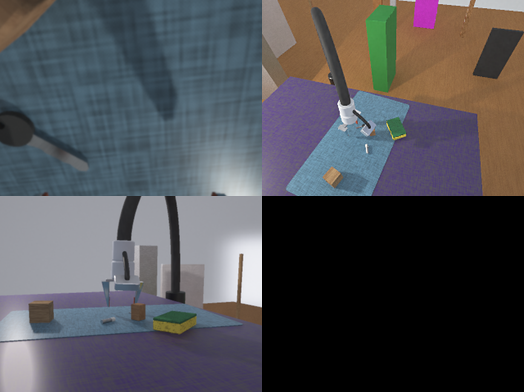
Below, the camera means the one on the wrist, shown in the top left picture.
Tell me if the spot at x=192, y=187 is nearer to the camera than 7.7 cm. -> No.
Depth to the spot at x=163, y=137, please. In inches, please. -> 4.5 in or so.
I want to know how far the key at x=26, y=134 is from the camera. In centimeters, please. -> The depth is 10.7 cm.
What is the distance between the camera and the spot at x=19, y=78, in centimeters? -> The camera is 9.6 cm from the spot at x=19, y=78.
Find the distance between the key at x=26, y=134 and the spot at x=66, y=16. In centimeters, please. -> Around 5.6 cm.
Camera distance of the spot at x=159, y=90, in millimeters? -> Maybe 101 mm.
